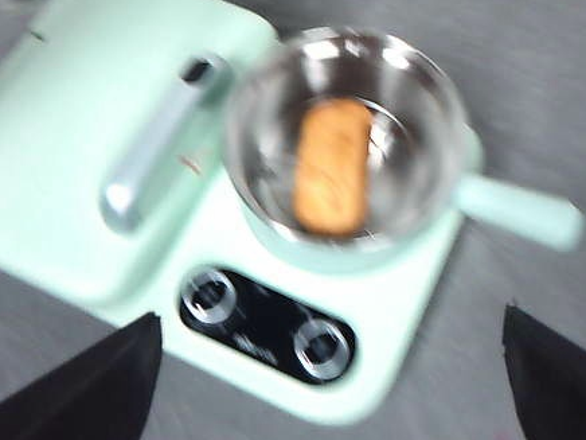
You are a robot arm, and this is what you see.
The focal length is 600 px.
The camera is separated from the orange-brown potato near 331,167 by 38 cm.
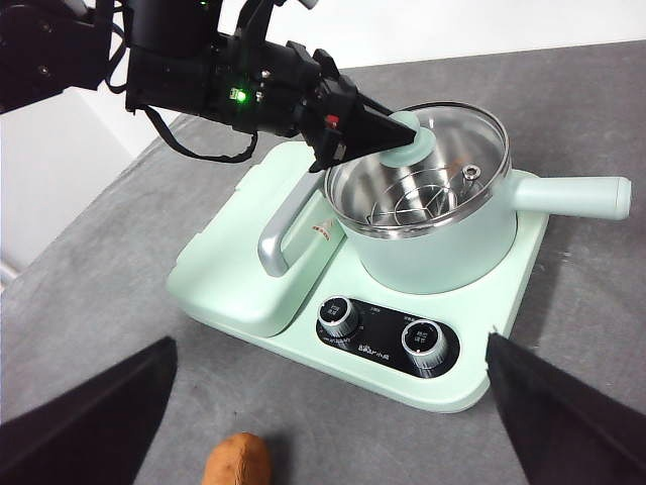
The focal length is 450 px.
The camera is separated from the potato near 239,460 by 37 cm.
